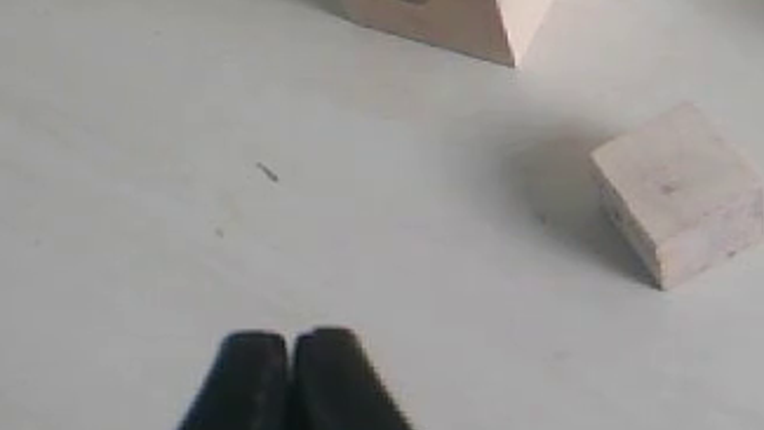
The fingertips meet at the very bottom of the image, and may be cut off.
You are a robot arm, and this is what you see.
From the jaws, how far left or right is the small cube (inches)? right by 5.2
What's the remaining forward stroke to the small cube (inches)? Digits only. 9.5
